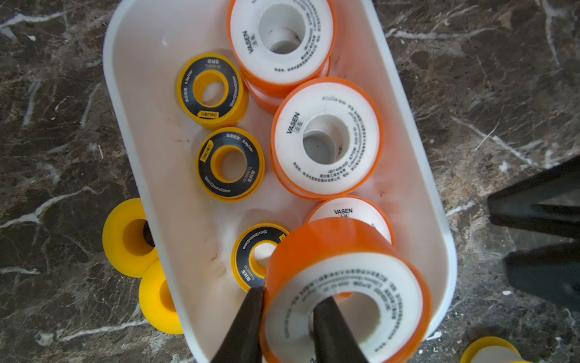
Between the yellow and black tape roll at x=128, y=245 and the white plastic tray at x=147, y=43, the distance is 14.2 cm.
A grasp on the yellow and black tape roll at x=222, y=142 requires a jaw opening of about 5.4 cm.
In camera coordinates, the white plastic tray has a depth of 13.8 cm.
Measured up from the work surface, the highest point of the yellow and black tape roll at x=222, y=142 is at 2.3 cm.
